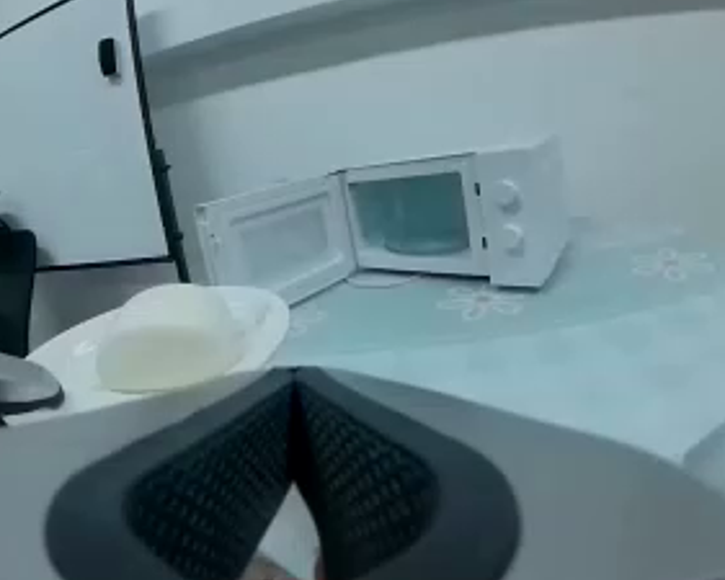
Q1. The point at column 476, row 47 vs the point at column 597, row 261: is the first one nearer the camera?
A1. no

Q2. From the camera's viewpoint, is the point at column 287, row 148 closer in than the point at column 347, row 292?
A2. no

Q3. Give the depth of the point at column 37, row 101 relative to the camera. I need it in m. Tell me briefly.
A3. Close to 0.898 meters.

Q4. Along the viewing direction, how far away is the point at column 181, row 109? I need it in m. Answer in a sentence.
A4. The depth is 1.149 meters.

